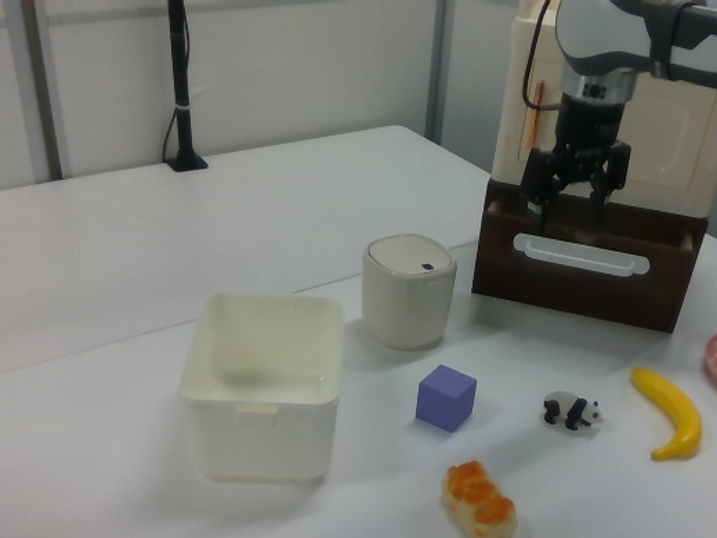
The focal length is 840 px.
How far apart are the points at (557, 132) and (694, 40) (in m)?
0.292
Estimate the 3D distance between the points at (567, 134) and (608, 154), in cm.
7.7
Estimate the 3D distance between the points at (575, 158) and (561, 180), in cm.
3.1
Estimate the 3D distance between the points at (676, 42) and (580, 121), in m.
0.241
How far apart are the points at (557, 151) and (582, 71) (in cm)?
17.8
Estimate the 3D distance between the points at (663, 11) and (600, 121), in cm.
23.1
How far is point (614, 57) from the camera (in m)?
0.802
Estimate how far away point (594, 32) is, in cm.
80.4
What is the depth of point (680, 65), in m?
0.748
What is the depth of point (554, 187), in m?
1.025
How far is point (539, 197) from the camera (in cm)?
103.0
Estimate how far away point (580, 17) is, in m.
0.810
